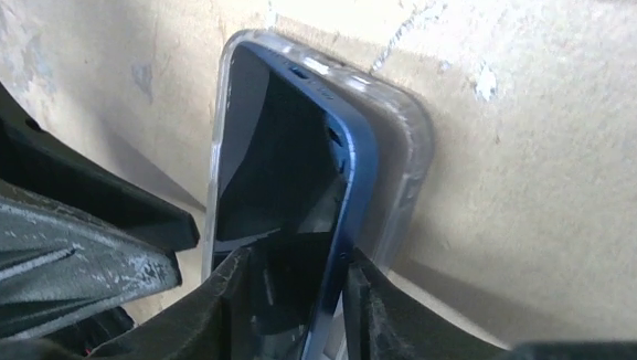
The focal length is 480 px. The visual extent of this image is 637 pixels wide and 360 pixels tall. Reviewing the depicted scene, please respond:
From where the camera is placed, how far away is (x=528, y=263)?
0.12m

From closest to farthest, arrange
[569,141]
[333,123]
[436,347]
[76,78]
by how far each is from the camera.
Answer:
1. [436,347]
2. [569,141]
3. [333,123]
4. [76,78]

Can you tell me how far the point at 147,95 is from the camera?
8.33 inches

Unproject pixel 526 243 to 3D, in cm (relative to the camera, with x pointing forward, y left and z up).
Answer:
(12.0, -5.2, -1.6)

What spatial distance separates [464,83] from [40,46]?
9.82 inches

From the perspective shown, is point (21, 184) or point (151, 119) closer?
point (21, 184)

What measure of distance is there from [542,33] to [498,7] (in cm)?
1.1

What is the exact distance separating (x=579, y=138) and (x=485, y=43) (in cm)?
2.9

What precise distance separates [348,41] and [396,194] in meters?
0.04

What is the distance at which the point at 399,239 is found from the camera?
145 millimetres

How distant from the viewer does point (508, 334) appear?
131 mm

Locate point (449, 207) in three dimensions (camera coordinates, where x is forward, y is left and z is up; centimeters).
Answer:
(13.1, -3.5, -0.8)

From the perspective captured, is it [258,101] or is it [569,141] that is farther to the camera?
[258,101]

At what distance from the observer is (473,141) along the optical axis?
12.1cm

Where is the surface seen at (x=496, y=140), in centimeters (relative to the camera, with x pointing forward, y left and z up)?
(11.7, -4.3, 0.9)

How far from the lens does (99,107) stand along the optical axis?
0.804 feet

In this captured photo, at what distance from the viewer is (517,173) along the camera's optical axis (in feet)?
0.38

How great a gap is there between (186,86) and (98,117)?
86mm

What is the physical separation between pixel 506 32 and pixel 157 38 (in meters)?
0.14

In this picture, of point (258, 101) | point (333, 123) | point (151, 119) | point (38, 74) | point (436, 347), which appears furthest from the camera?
point (38, 74)

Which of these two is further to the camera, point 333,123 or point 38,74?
point 38,74

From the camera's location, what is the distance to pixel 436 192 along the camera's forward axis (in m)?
0.13

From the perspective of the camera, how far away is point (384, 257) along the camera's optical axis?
0.484 ft
